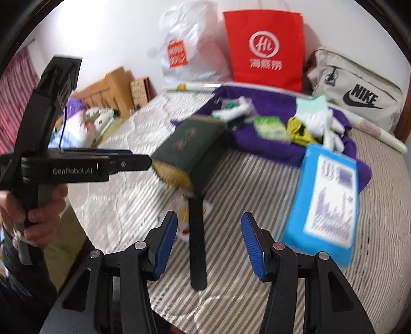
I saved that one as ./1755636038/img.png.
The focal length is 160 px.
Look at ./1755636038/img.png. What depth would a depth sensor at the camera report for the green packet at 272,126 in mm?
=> 270 mm
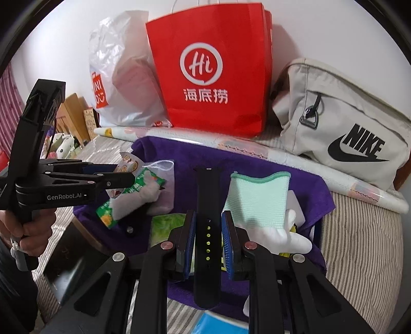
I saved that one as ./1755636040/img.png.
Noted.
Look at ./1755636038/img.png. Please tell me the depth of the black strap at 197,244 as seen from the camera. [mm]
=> 198 mm
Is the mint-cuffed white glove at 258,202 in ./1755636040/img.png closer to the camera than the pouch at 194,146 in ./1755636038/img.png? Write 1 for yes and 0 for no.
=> 1
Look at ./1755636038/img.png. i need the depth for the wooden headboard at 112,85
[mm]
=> 743 mm
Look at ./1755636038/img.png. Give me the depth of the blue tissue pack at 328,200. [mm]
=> 139 mm
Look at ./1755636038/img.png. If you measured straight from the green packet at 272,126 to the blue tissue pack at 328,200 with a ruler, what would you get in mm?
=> 179 mm
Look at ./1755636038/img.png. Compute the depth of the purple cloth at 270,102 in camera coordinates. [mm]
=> 362 mm
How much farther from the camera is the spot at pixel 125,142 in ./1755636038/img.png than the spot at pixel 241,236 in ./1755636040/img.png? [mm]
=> 292 mm
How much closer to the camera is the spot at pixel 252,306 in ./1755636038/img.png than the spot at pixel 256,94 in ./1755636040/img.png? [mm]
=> 107 mm
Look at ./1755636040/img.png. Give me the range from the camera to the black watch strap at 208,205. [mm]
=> 129 mm
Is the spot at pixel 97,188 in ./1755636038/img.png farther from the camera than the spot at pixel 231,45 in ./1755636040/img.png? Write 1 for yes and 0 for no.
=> 1
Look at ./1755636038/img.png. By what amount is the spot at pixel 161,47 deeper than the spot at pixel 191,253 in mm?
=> 243 mm
